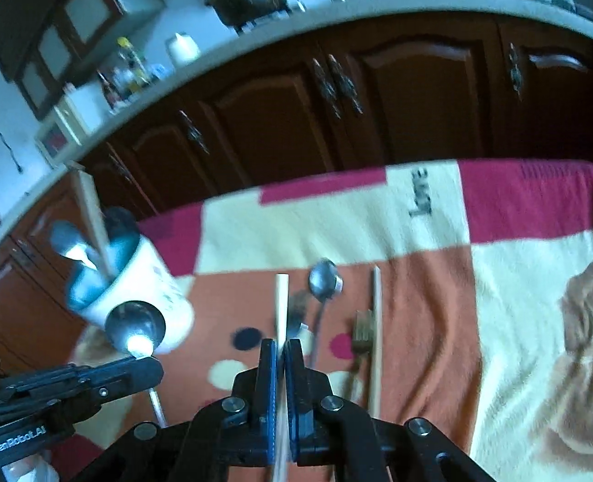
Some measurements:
- the spot at pixel (56, 262) camera distance (centimeters): 91
- the spot at pixel (401, 295) camera distance (centimeters): 24
- the spot at pixel (248, 335) camera distance (centimeters): 27
- the spot at pixel (358, 428) camera distance (centimeters): 6
- the spot at pixel (397, 297) camera distance (centimeters): 24
